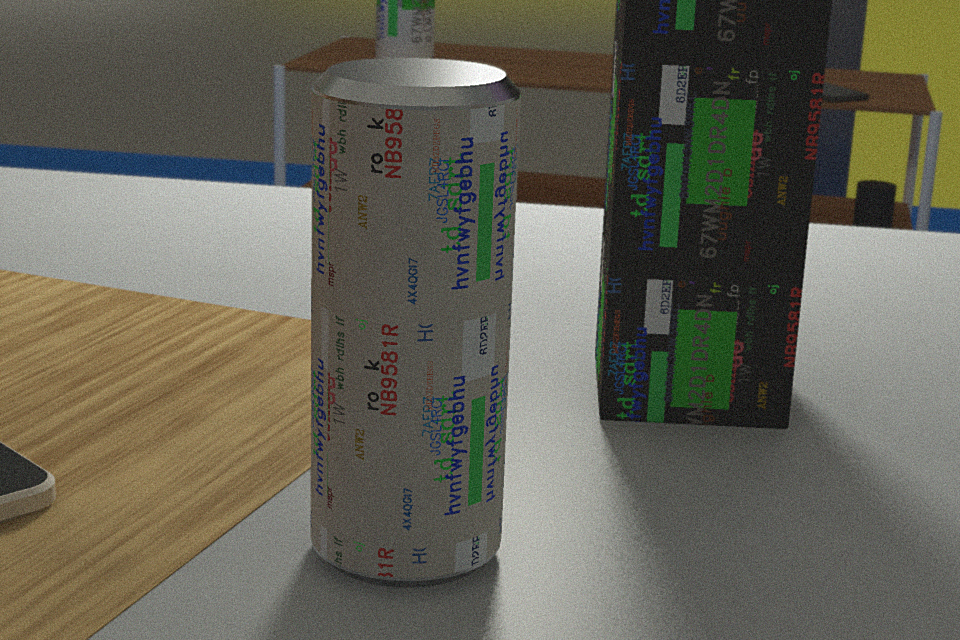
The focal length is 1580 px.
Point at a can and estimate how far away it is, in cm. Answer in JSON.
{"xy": [411, 315], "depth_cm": 39.4}
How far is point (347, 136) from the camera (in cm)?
38.5
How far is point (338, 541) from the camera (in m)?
0.42
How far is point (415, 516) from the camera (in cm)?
41.1
